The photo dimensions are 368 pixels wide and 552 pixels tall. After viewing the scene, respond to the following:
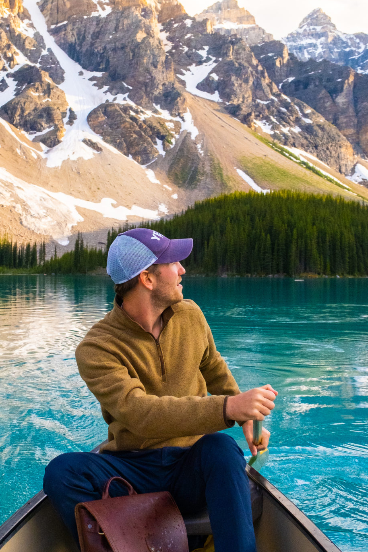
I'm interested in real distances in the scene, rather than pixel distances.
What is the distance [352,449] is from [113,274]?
5925 mm

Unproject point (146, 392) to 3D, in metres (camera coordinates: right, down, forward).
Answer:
(-0.24, 0.73, 3.48)

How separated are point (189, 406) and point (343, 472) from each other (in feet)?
15.6

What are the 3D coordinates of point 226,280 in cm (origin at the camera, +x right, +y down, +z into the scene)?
(575, 65, 7785)

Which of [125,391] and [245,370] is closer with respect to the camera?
[125,391]

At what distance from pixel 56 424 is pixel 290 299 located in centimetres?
3239

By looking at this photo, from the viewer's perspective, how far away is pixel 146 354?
11.7 feet

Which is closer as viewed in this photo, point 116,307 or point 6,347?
point 116,307

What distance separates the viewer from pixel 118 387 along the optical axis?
3.30 m

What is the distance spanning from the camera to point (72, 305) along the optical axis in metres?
34.2

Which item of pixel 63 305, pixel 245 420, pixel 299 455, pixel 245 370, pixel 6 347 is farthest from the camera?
pixel 63 305

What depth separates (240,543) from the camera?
3.04m

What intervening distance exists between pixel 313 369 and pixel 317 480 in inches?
291

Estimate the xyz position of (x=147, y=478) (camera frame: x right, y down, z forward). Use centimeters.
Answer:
(-24, 127, 349)

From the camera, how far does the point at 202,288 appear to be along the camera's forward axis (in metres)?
55.0

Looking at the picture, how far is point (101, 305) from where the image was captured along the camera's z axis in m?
33.9

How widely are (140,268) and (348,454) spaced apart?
569 centimetres

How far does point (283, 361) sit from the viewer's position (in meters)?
15.1

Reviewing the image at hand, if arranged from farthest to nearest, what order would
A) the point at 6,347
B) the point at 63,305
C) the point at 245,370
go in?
the point at 63,305 → the point at 6,347 → the point at 245,370

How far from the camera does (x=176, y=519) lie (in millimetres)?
3175

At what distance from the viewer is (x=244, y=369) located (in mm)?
13888

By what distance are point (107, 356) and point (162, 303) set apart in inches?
20.1
